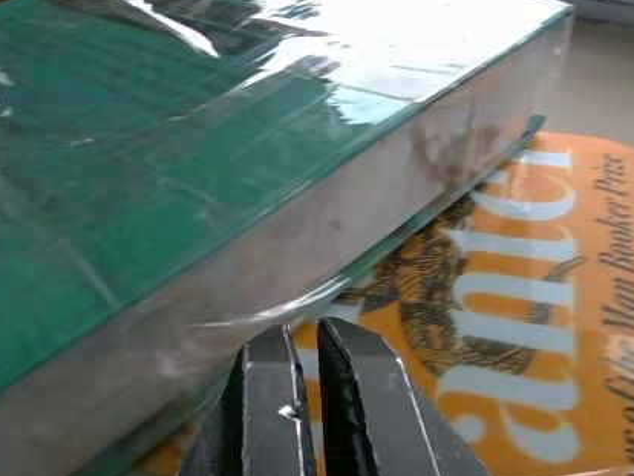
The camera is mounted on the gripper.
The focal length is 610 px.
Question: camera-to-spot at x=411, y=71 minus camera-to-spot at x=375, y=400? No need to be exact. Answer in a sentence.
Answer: In this image, the spot at x=411, y=71 is behind the spot at x=375, y=400 by roughly 3 in.

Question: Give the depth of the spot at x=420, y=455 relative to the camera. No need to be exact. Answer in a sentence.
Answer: The spot at x=420, y=455 lies at roughly 3 in from the camera.

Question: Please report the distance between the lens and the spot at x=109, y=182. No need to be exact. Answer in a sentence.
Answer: Measured from the camera, the spot at x=109, y=182 is 5 in away.

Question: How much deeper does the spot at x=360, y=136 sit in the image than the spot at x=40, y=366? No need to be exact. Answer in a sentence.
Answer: Seen from the camera, the spot at x=360, y=136 lies further off than the spot at x=40, y=366 by about 2 in.

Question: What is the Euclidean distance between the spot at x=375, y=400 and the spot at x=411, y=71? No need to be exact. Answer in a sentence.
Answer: The straight-line distance between the spot at x=375, y=400 and the spot at x=411, y=71 is 4 in.

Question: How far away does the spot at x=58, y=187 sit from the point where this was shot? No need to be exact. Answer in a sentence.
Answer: From the lens, the spot at x=58, y=187 is about 5 in away.

